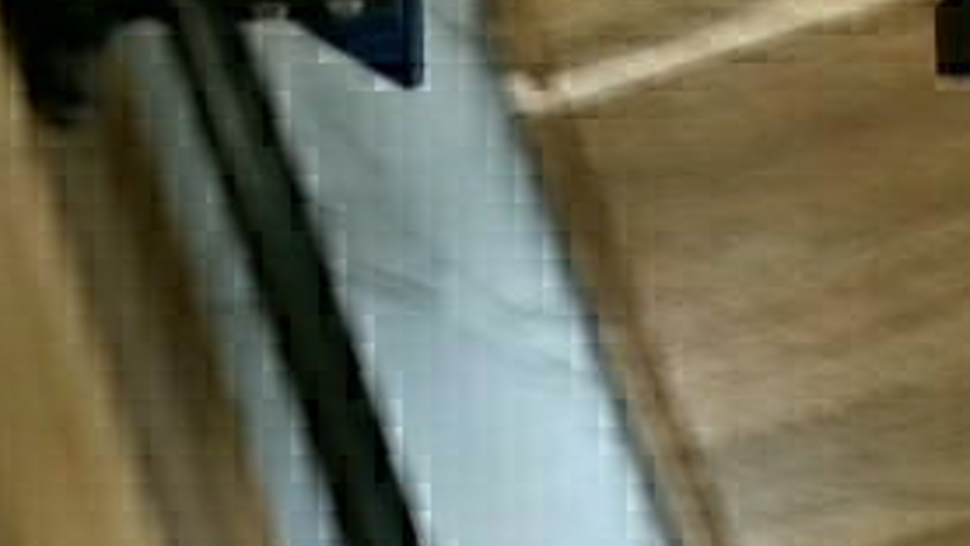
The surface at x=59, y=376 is 12.9 centimetres above the tabletop.
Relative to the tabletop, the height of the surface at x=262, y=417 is 0.0 centimetres.
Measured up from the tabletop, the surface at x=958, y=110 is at 1.5 centimetres.
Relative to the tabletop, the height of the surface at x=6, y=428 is 12.9 centimetres.
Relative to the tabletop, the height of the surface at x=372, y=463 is 8.7 centimetres.
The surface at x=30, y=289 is 12.9 centimetres above the tabletop.
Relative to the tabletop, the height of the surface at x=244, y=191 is 8.7 centimetres.
